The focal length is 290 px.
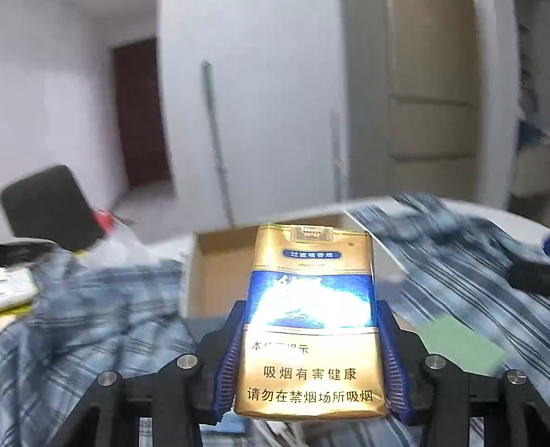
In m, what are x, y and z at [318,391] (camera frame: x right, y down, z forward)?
(0.013, 0.056, 0.083)

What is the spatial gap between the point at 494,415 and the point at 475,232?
1.251 ft

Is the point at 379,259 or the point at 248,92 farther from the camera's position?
the point at 248,92

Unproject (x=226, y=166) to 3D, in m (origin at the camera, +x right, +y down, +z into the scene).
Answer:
(-0.253, -0.288, 1.424)

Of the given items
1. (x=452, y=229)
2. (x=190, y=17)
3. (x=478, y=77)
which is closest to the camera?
(x=452, y=229)

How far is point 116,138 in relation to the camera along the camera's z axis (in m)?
3.463

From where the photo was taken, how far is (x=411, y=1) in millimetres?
780

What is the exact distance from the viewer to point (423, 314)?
0.271 metres

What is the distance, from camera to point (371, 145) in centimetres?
122.1

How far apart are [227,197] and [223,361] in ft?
4.692

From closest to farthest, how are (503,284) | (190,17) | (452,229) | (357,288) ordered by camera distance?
(357,288)
(503,284)
(452,229)
(190,17)

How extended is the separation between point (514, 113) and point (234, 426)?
1897 mm

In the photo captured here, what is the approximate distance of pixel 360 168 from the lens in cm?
139.3

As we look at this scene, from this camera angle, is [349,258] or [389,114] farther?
[389,114]

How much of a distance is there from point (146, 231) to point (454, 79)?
8.572 feet

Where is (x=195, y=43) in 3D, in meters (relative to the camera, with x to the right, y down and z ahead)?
(-0.418, -0.877, 1.159)

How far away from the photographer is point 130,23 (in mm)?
2872

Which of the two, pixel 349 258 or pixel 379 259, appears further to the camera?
pixel 379 259

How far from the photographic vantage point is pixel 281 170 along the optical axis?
1.488m

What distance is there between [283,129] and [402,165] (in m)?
0.638

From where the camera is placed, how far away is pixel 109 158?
3.184 m

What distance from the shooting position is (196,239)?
16.02 inches

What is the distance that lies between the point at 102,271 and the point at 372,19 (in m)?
1.272
